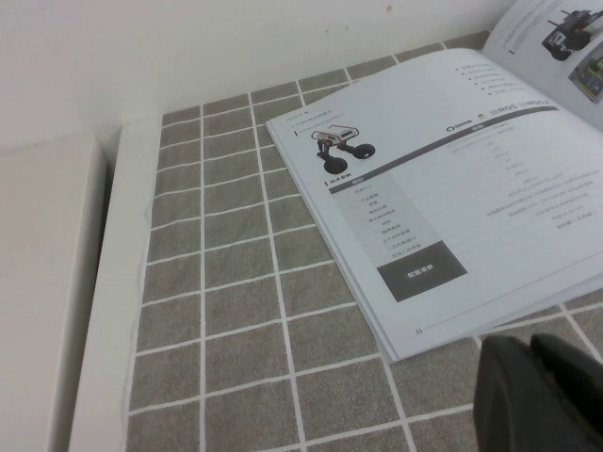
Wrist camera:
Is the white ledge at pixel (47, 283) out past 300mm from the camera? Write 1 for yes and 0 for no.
1
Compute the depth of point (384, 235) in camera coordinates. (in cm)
37.2cm.
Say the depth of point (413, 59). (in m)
0.539m.
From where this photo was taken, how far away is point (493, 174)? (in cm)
38.9cm.
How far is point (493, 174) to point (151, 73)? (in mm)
339mm.
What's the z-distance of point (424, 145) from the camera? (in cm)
43.3cm.
